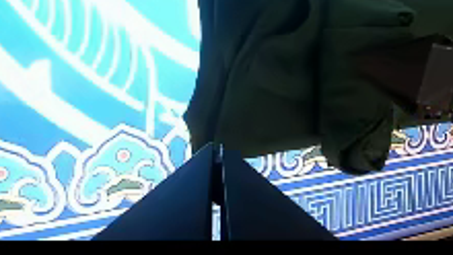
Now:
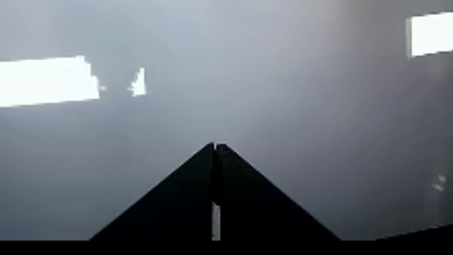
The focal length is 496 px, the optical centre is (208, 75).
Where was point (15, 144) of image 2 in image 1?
out of view
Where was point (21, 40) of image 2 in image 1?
out of view
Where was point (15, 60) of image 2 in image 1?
out of view
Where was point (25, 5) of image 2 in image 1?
out of view
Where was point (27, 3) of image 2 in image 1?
out of view
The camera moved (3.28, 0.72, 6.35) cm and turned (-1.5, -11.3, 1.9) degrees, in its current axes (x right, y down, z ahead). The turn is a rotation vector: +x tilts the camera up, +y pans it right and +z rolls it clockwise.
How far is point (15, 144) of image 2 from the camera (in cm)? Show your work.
Match in image 1: out of view, so can't triangulate
Depth ≈ 37.4 cm
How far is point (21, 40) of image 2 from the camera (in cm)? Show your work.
Match in image 1: out of view, so can't triangulate
Depth ≈ 35.8 cm
